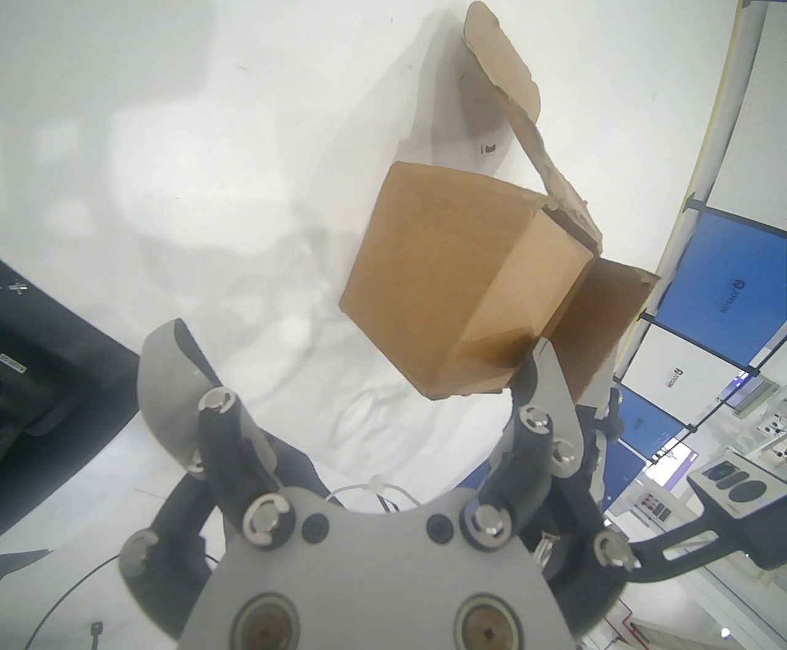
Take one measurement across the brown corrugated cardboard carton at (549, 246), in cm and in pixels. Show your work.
True size: about 13.2 cm
Edge pixels: (390, 168), (648, 294)
Apparent size = sqrt((648 - 390)^2 + (294 - 168)^2) = 287 px
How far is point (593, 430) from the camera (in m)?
0.153
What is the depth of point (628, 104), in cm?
21.9
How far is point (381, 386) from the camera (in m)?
0.241
